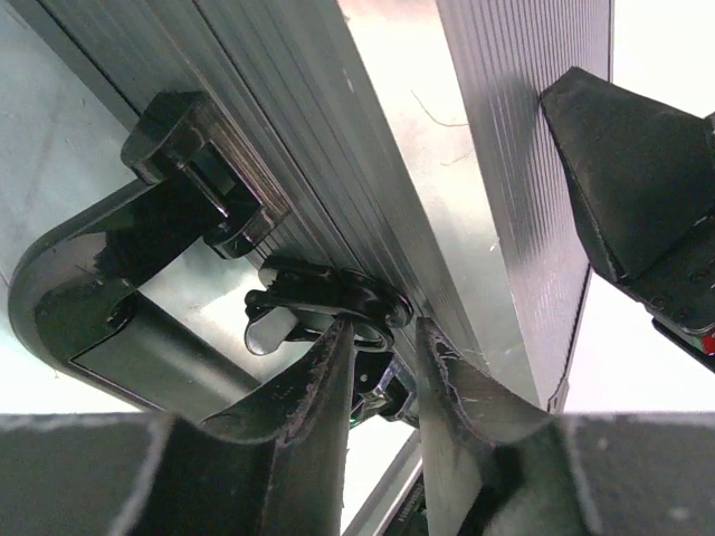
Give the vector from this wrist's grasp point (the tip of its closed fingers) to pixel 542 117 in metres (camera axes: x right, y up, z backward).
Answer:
(0.051, 0.067, -0.001)

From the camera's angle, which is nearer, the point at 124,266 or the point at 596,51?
the point at 124,266

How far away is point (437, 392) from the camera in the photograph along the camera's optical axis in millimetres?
86

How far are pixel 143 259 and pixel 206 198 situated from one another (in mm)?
20

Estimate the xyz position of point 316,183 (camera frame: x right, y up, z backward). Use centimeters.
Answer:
(-0.9, 1.9, -11.1)

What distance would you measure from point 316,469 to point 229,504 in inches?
1.21

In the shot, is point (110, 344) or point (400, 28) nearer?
point (400, 28)

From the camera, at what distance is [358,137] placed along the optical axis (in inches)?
3.60

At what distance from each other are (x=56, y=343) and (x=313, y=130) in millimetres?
79

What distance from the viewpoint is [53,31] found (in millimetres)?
106

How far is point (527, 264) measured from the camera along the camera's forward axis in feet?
0.497

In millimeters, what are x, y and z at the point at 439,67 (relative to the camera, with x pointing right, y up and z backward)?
(14, 35, -82)

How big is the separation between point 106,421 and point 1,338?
0.359 feet

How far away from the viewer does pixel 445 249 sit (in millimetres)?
113

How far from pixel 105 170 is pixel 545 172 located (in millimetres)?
136

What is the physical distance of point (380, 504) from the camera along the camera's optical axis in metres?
0.316

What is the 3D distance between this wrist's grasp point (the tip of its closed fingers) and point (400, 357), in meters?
0.044

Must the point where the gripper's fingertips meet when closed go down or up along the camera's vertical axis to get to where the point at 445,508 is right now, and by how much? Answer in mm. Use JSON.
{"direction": "down", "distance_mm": 18}

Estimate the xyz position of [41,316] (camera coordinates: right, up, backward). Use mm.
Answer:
(-70, -11, -111)

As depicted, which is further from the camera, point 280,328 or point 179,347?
point 280,328

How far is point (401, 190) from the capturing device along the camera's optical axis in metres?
0.100

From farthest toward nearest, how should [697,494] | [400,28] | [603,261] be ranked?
[603,261]
[400,28]
[697,494]

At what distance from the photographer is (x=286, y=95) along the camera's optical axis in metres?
0.090

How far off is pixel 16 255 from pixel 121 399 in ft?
0.151

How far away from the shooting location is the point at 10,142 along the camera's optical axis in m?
0.116

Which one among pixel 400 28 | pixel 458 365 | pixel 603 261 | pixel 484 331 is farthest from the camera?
pixel 603 261

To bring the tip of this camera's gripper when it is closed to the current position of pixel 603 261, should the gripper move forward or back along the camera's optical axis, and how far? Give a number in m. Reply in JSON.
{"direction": "forward", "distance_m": 0.025}
